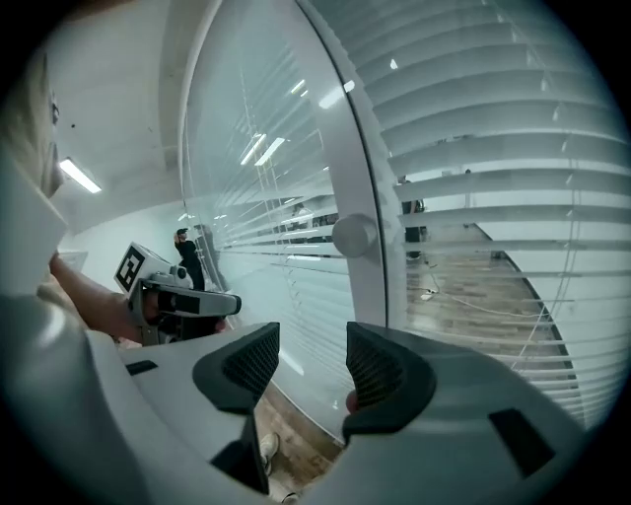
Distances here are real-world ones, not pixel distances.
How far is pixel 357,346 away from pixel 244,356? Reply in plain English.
Somewhere around 6.5 cm.
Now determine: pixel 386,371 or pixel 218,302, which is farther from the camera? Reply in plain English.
pixel 218,302
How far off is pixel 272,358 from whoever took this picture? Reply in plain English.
I'd estimate 8.3 cm.
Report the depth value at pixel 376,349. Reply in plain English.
About 6.3 cm from the camera.
